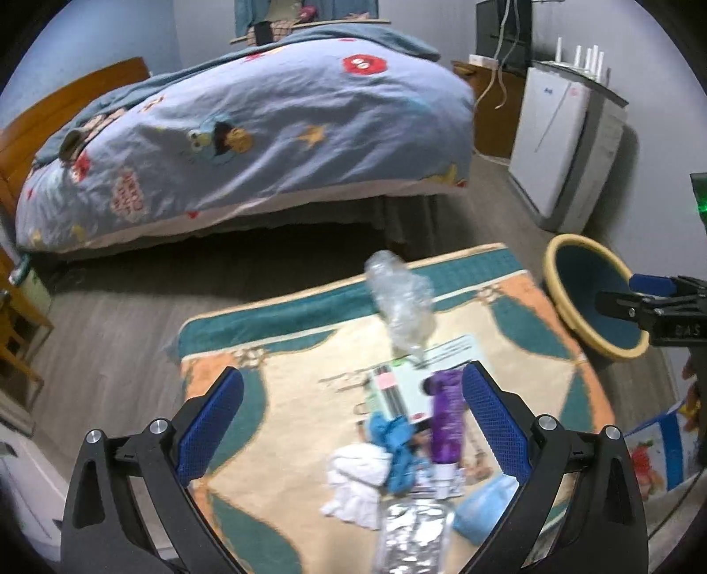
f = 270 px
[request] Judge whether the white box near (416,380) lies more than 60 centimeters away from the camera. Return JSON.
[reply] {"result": false}
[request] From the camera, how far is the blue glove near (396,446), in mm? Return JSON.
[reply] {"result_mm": 202}
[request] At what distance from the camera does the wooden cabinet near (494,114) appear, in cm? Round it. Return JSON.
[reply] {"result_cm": 101}
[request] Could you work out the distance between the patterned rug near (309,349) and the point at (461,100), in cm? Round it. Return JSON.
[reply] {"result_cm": 46}
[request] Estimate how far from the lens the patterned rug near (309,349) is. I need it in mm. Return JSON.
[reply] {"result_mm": 313}
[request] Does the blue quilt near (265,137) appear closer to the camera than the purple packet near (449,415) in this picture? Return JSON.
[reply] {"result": false}
